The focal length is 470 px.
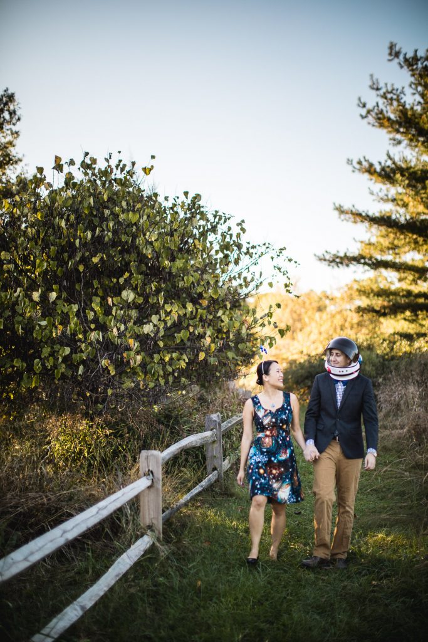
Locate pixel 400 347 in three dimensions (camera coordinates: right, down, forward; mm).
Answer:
(6170, 859, 15672)

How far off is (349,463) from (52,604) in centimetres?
264

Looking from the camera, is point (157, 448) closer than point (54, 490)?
No

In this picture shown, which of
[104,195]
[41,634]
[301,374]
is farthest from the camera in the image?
[301,374]

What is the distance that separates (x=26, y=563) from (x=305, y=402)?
13890 millimetres

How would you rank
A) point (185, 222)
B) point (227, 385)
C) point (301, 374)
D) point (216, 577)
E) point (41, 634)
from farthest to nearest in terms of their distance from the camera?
point (301, 374) → point (227, 385) → point (185, 222) → point (216, 577) → point (41, 634)

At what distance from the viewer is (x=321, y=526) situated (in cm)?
424

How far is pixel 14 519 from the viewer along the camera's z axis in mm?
4270

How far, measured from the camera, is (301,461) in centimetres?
892

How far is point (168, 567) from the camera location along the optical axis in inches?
161

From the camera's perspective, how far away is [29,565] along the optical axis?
8.71 ft

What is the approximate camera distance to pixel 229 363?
7.89 m

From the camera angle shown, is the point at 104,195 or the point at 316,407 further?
the point at 104,195

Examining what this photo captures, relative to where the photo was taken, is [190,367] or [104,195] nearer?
[104,195]

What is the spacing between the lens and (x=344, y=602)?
3.73 meters

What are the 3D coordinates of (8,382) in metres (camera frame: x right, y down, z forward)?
(-2.73, 0.82, 6.30)

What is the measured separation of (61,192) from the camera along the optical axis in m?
6.06

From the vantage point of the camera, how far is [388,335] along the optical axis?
55.6ft

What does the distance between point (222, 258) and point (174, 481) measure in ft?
10.5

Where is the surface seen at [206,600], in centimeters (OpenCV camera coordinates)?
(-6, 219, 372)

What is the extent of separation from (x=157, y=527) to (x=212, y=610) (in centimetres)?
104

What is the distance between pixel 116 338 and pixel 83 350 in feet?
1.52

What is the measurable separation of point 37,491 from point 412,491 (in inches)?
185
